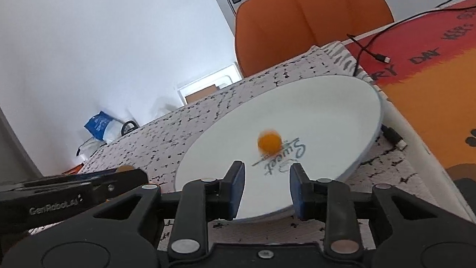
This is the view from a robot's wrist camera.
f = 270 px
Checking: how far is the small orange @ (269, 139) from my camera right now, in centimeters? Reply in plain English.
The camera is separated from the small orange @ (269, 139) by 26.9 cm.
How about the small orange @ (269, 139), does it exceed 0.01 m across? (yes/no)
yes
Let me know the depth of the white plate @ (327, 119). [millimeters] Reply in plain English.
Seen from the camera, the white plate @ (327, 119) lies at a depth of 274 mm.
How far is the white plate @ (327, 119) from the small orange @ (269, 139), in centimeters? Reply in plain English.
Between the white plate @ (327, 119) and the small orange @ (269, 139), the distance is 6.3 cm.
